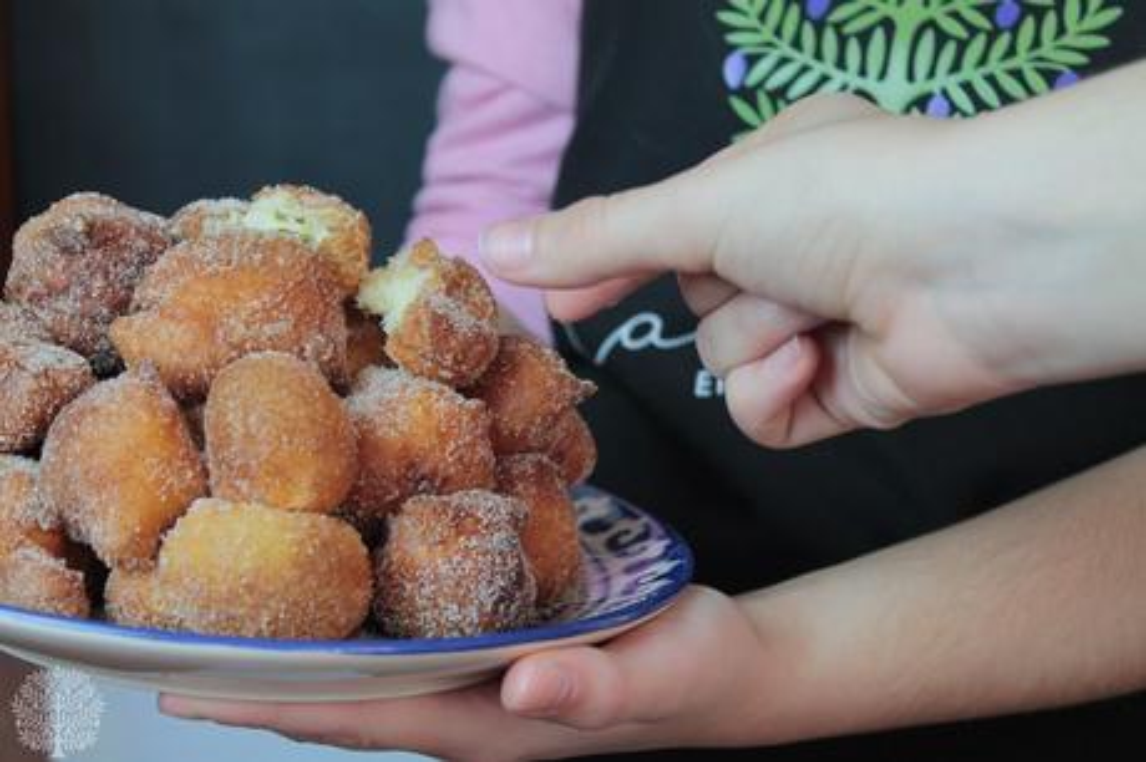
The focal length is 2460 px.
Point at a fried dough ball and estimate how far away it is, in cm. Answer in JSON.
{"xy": [250, 576], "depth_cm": 65.5}
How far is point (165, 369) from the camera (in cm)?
70.1
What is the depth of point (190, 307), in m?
0.702
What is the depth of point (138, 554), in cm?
66.9
